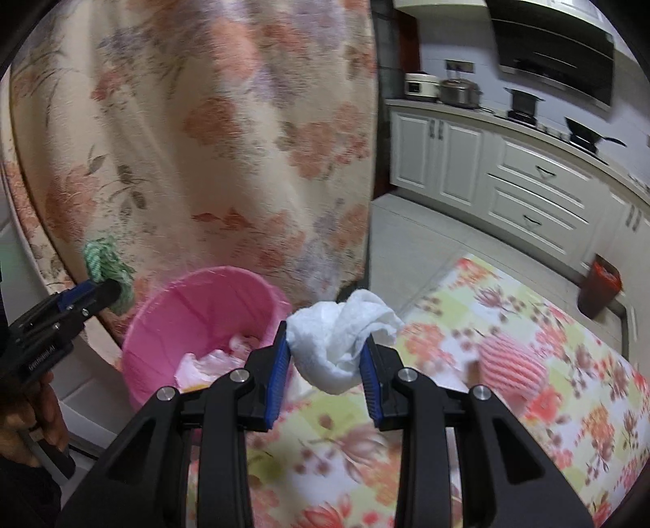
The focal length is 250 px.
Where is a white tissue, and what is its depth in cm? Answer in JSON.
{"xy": [326, 334], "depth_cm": 10.8}
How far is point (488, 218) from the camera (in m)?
1.363
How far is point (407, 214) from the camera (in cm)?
171.5
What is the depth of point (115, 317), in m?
0.263
